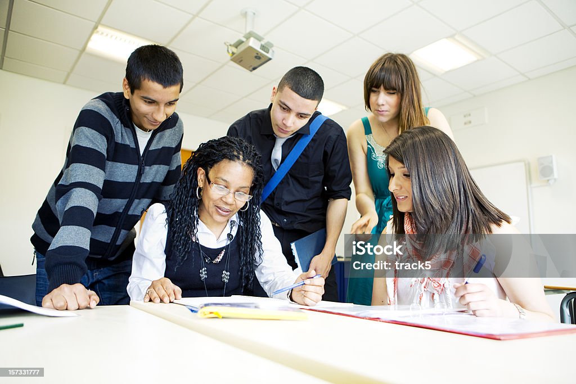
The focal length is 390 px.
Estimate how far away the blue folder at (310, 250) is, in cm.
160.7
